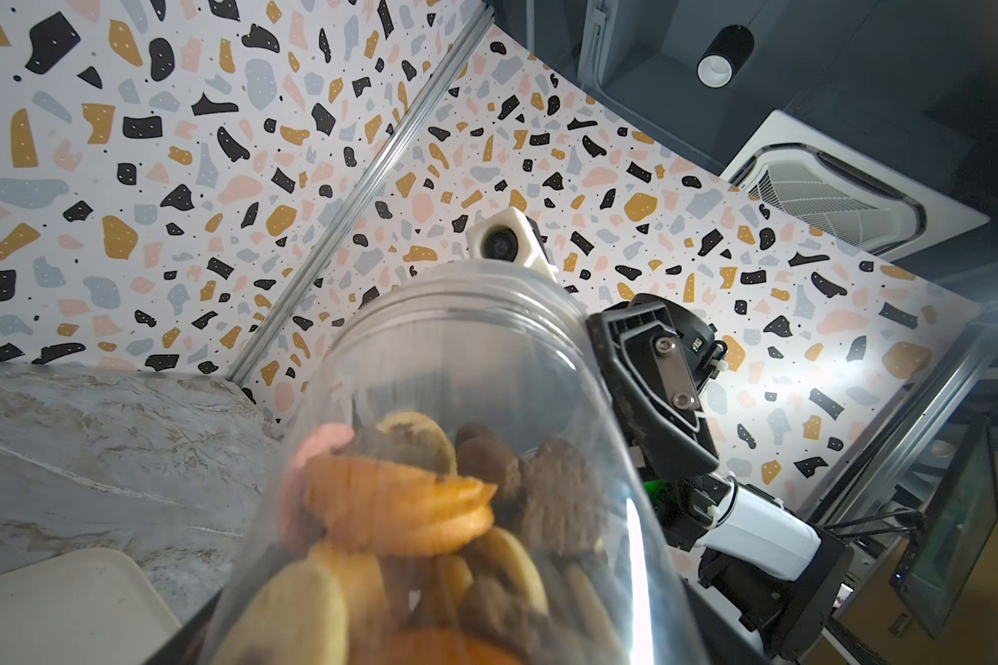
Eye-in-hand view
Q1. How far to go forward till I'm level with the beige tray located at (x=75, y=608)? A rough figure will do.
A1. ~5 inches.

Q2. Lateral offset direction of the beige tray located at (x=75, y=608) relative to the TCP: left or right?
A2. Left.

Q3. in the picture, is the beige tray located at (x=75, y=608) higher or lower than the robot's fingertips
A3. Lower.

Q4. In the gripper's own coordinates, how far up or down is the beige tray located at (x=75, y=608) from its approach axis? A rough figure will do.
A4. Down: 9 inches.

